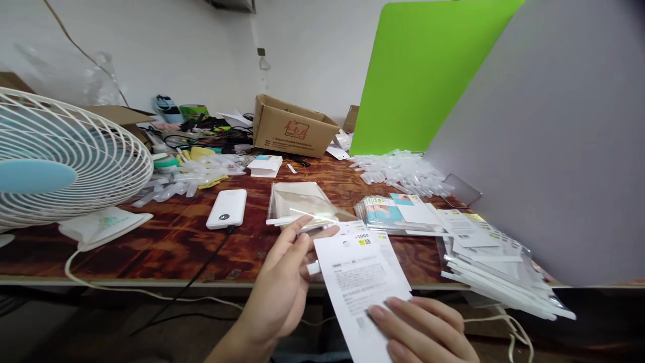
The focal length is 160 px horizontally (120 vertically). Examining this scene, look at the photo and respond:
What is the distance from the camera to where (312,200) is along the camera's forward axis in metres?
0.303

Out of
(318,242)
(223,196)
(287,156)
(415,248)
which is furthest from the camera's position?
(287,156)

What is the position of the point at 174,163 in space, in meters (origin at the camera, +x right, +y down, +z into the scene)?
(-0.478, -0.086, 0.512)

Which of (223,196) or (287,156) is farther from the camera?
(287,156)

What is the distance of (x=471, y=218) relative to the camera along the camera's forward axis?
46.9 centimetres

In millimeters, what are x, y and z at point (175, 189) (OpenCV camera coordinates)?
(-414, 21, 448)

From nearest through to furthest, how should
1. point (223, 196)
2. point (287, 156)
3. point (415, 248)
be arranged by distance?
point (415, 248) → point (223, 196) → point (287, 156)

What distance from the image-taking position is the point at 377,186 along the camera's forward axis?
572 millimetres

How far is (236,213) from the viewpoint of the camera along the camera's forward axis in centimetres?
36.9

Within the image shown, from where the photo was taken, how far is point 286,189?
1.426 feet

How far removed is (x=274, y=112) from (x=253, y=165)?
0.801 ft

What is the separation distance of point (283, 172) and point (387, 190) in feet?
1.300

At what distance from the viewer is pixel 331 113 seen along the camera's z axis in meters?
1.791

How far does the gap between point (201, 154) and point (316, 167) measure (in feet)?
1.371

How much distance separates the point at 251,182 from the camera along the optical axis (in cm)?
53.1

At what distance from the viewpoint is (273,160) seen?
0.617 meters

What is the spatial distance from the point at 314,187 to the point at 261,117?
366mm

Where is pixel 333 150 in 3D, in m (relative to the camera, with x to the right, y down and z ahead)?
(0.062, -0.216, 0.784)

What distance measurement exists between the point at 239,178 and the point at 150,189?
0.235 meters

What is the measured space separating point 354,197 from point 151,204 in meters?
0.553

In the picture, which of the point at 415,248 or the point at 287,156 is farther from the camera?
the point at 287,156

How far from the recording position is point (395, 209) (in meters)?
0.407
